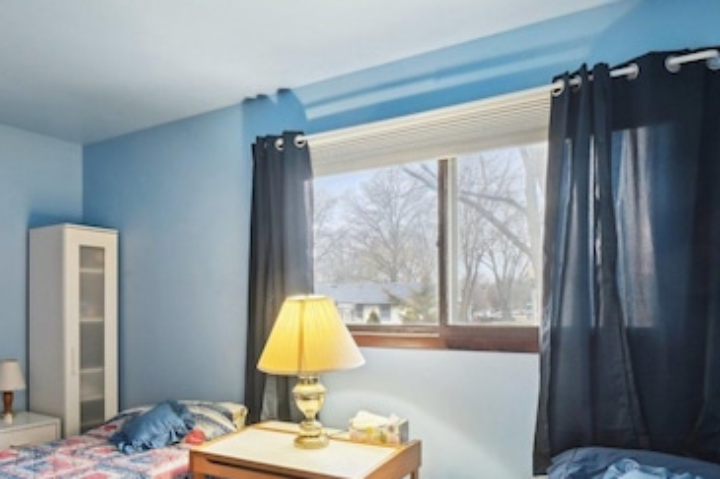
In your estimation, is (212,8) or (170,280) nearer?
(212,8)

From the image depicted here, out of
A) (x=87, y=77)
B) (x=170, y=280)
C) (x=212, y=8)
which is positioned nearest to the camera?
(x=212, y=8)

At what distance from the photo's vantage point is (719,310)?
233 centimetres

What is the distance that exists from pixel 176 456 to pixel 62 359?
129 cm

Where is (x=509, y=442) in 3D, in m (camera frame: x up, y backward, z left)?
(-0.89, -2.64, -0.63)

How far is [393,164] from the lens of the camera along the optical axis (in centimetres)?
299

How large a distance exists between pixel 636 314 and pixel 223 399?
2.15 m

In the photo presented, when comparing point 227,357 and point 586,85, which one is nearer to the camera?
point 586,85

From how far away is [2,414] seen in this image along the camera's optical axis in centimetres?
325

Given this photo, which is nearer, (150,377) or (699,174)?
(699,174)

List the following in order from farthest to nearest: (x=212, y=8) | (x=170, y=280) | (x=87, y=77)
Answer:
(x=170, y=280) → (x=87, y=77) → (x=212, y=8)

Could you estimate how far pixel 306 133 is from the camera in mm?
3272

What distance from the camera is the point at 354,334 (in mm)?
3044

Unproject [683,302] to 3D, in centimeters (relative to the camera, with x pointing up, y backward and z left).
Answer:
(-24, -237, -114)

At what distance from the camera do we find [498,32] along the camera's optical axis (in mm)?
2832

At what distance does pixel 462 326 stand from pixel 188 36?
1.78 metres

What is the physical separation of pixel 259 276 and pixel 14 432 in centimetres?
168

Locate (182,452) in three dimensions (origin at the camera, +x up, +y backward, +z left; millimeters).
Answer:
(-1024, -2656, 852)

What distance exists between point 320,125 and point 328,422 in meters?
1.59

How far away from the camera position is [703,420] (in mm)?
2299

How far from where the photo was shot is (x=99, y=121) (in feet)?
11.8

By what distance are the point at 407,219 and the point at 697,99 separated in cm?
122

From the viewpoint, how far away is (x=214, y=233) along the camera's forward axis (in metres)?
3.49
